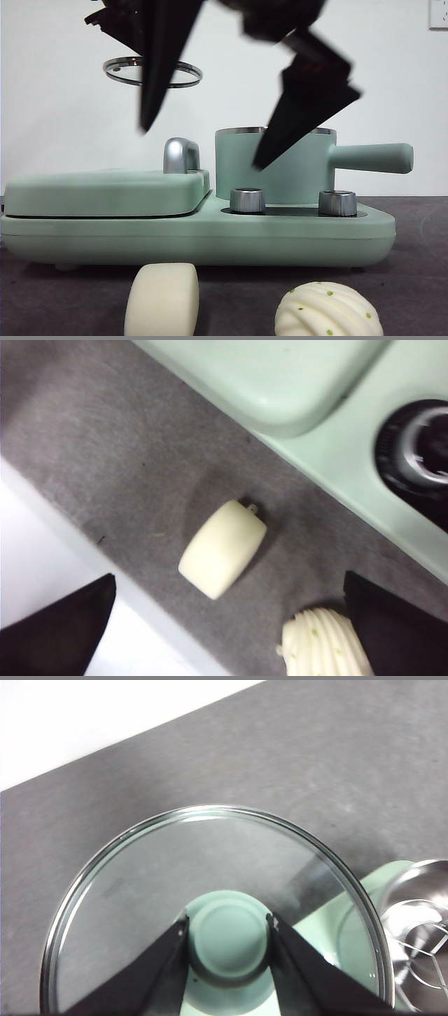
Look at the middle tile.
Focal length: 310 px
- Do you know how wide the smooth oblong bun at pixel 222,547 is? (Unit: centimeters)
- 3.7 cm
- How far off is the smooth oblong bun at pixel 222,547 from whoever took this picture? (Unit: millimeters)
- 192 mm
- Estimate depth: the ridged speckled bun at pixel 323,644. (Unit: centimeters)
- 18.9 cm
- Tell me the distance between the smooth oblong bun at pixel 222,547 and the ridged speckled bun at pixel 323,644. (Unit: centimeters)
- 8.3 cm
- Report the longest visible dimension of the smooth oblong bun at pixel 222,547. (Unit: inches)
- 2.8 in
